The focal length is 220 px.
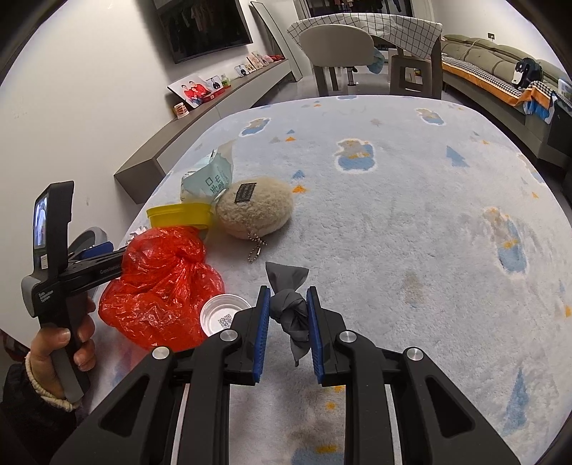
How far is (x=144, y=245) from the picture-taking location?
0.153 m

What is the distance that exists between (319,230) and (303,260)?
0.035 meters

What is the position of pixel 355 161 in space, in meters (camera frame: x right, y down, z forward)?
(0.085, -0.104, 0.253)

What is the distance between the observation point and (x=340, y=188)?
0.751 ft

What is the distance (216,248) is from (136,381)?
0.176 meters

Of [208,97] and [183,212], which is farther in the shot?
[208,97]

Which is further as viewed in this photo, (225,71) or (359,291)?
(225,71)

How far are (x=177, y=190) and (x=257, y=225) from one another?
21.1cm

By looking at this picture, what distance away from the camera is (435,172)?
21.2 cm

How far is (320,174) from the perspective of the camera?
251 millimetres

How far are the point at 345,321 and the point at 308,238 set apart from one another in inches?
3.24

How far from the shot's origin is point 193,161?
368 mm

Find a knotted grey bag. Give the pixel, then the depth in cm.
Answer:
[289, 307], 11.0 cm

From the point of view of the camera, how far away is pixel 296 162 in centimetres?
27.9

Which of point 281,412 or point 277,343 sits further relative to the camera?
point 277,343

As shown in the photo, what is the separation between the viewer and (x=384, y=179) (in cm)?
22.3

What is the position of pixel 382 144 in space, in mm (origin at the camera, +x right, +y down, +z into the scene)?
(134, -141, 267)

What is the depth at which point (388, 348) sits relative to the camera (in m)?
0.125
